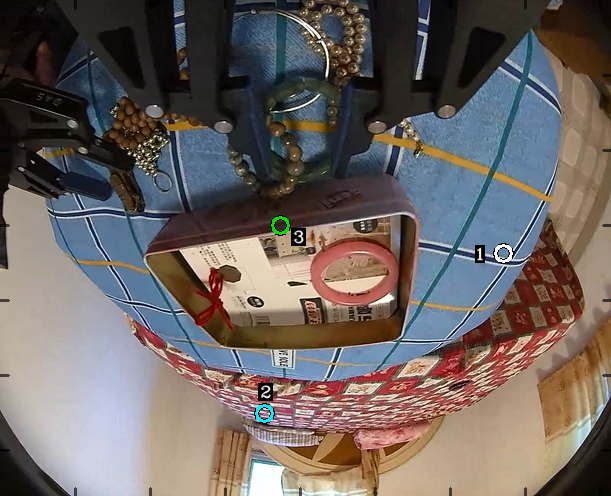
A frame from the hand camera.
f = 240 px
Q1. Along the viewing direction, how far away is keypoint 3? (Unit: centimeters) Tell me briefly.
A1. The depth is 13.1 cm.

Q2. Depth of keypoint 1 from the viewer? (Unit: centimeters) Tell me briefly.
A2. It's 16.7 cm away.

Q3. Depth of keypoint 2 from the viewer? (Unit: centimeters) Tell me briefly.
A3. 90.5 cm, roughly.

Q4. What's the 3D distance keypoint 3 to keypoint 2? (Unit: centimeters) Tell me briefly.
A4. They're about 120.4 cm apart.

